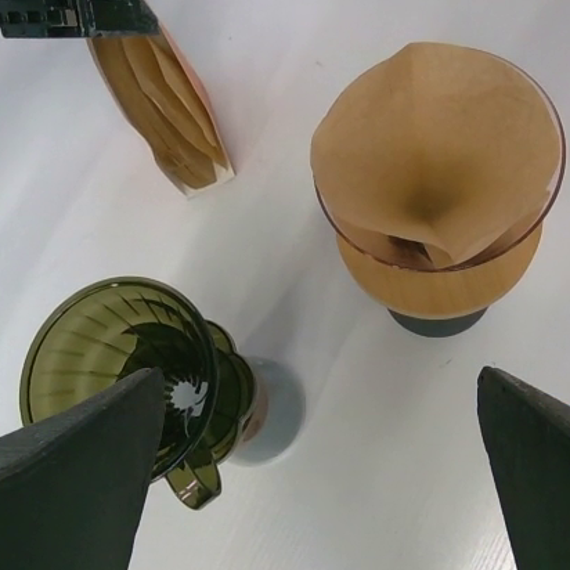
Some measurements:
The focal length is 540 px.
- gripper opening for the brown paper coffee filter near (x=437, y=150) (inches): 4
- the brown paper coffee filter near (x=437, y=150) distance from lens (inches): 12
